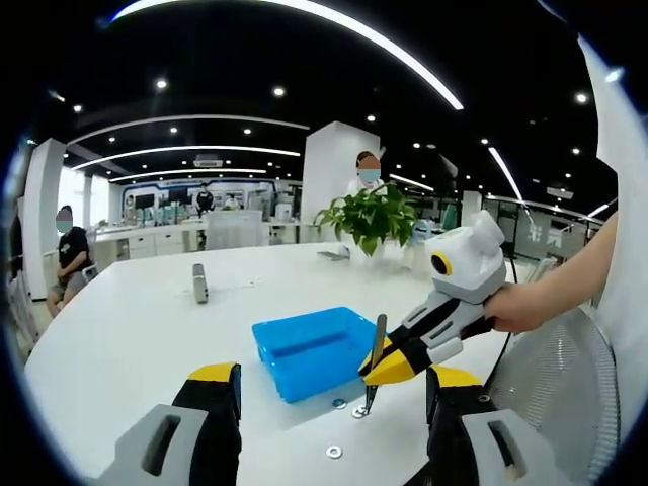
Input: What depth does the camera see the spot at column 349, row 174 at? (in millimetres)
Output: Estimated at 3037 millimetres.
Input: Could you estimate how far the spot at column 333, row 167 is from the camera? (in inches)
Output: It's roughly 113.9 inches from the lens.
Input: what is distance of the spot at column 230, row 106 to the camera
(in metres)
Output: It's 2.405 metres away.
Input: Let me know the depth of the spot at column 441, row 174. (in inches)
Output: I'd say 70.1 inches.
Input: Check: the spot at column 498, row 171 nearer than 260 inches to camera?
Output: Yes
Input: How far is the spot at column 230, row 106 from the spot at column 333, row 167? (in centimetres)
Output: Around 203.2 centimetres.
